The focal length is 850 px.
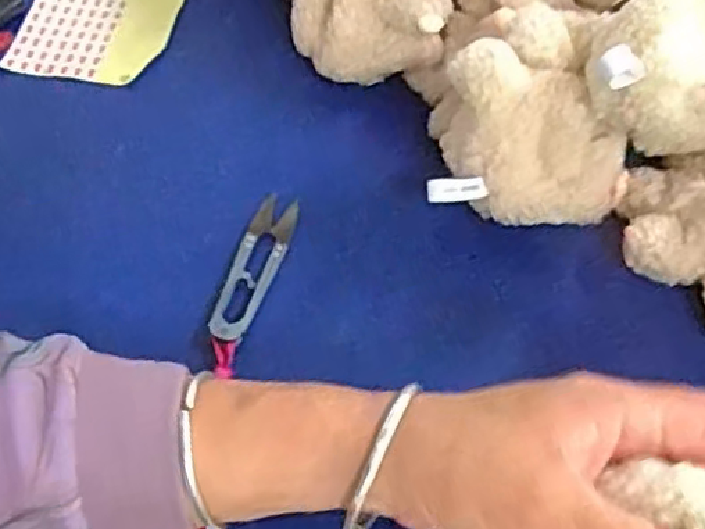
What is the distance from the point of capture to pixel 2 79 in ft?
1.70

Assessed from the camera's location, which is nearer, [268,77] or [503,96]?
[503,96]

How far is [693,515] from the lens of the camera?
27.5 centimetres

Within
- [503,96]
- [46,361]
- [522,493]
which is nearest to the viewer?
[522,493]

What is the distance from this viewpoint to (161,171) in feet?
1.61

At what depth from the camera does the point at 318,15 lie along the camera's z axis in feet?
1.71

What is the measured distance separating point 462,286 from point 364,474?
16.3cm

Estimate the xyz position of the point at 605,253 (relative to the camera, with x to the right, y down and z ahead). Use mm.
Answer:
(132, -6, 468)

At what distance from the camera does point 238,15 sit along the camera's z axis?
57.1 cm

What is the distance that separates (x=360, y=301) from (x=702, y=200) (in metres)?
0.17

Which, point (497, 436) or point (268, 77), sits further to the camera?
point (268, 77)

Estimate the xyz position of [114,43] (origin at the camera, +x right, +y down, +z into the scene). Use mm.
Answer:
(-156, -144, 543)

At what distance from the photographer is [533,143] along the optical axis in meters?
0.43

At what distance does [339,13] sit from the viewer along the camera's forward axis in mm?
507

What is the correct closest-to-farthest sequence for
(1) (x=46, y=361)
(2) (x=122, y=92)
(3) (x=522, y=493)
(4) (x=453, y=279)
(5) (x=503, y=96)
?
(3) (x=522, y=493), (1) (x=46, y=361), (5) (x=503, y=96), (4) (x=453, y=279), (2) (x=122, y=92)

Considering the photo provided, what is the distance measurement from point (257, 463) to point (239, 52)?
31.6cm

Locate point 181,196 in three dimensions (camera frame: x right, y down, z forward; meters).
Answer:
(-0.098, -0.039, 0.479)

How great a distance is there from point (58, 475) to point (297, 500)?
9.1 centimetres

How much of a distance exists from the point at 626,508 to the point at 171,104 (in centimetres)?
35.7

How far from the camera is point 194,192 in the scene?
0.48 metres

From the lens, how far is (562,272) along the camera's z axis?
460 millimetres

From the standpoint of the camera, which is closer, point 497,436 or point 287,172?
point 497,436

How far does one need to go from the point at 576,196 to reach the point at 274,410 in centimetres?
20.3
